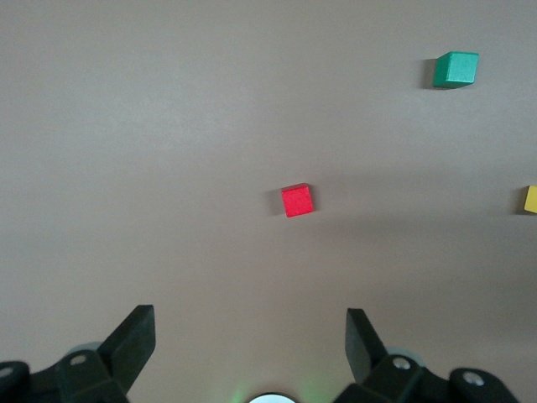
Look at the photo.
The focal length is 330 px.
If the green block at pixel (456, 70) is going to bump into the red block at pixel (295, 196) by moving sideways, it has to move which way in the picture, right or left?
Left
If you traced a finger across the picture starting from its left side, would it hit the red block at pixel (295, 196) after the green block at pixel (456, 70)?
No
